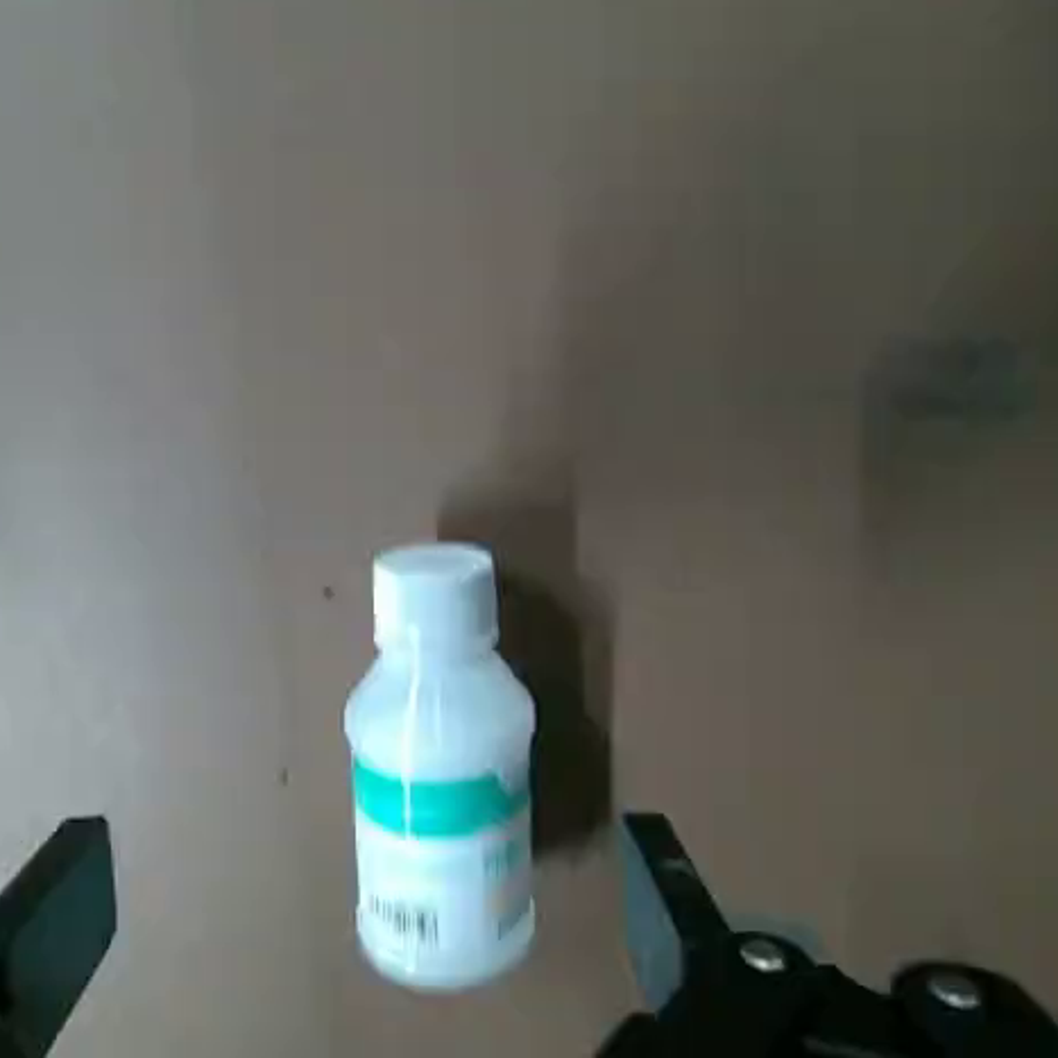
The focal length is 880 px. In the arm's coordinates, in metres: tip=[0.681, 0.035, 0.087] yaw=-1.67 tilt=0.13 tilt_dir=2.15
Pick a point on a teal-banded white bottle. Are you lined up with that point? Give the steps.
Teal-banded white bottle: at (436, 717)
Spot straight below the gripper: (403, 725)
Gap right in the picture: about 0.008 m
Gap up in the picture: about 0.002 m
Picture right, in the arm's axes = (cos(yaw), sin(yaw)) = (cos(-1.67), sin(-1.67)) = (-0.099, -0.995)
Picture up, in the arm's axes = (-sin(yaw), cos(yaw)) = (0.995, -0.099)
Move = gap right * picture right + gap up * picture up = 0.008 * (-0.099, -0.995) + 0.002 * (0.995, -0.099) = (0.001, -0.008) m
Goal = tip + move = (0.681, 0.035) + (0.001, -0.008) = (0.682, 0.027) m
Length of the move = sqrt(0.001^2 + (-0.008)^2) = 0.008 m
Lined up (within 0.02 m)? 0.008 < 0.02, so yes
